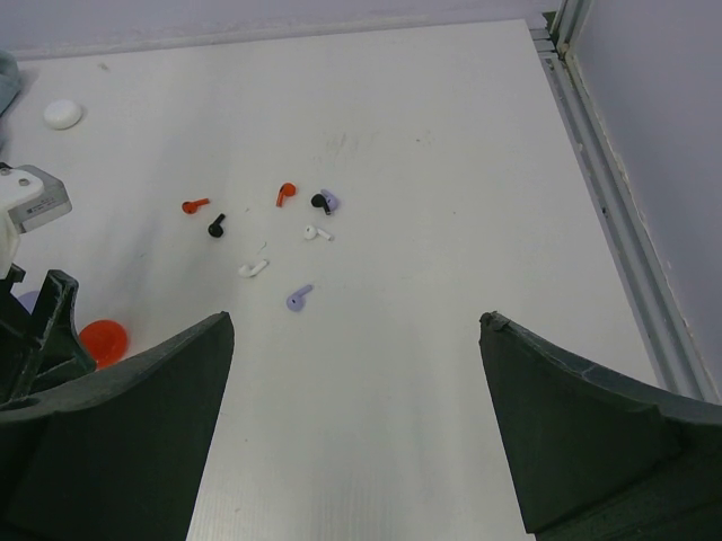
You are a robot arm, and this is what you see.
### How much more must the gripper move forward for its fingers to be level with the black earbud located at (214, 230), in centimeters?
26 centimeters

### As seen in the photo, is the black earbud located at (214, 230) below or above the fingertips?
Above

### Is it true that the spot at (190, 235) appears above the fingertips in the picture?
Yes

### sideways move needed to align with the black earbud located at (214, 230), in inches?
Left by 6 inches

